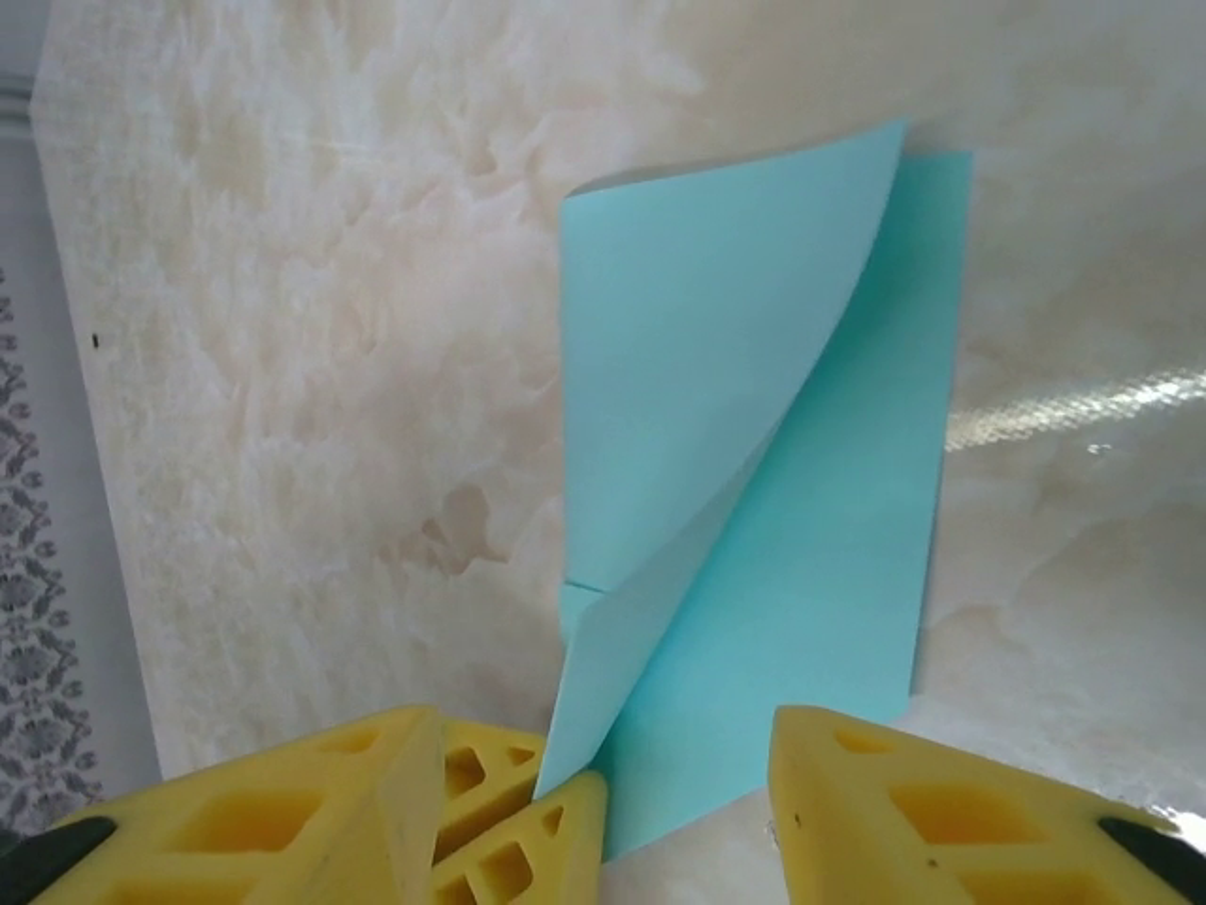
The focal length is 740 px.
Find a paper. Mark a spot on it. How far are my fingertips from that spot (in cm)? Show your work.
Where the fingertips would meet: at (608, 740), depth: about 9.3 cm
Paper: at (743, 583), depth: about 16.0 cm
Ahead = object depth - fingertip depth = 16.0 - 9.3 = 6.7 cm
Right of the fingertips: about 3.0 cm
Down from the fingertips: about -0.9 cm
Straight-line distance = sqrt(ahead^2 + right^2 + down^2) = sqrt(6.7^2 + 3.0^2 + (-0.9)^2) = 7.4 cm
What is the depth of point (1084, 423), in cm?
11.3
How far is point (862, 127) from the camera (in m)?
0.131
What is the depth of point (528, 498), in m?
0.208
